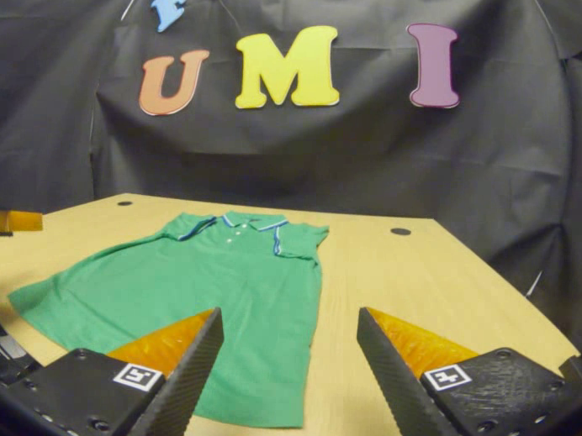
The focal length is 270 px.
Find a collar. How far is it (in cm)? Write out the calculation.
Position in the image: (265, 223)
Opposite edges: (220, 219), (284, 224)
Span in the image = √((284 - 220)² + (224 - 219)²) = 64 px
Real span ≈ 16.7 cm
Distance = focal length · real span / span in the image = 270 · 16.7 / 64 = 70.5 cm
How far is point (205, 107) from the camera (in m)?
0.873
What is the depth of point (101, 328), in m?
0.231
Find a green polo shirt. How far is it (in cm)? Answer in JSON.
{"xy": [235, 260], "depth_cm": 46.6}
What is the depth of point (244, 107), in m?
0.842
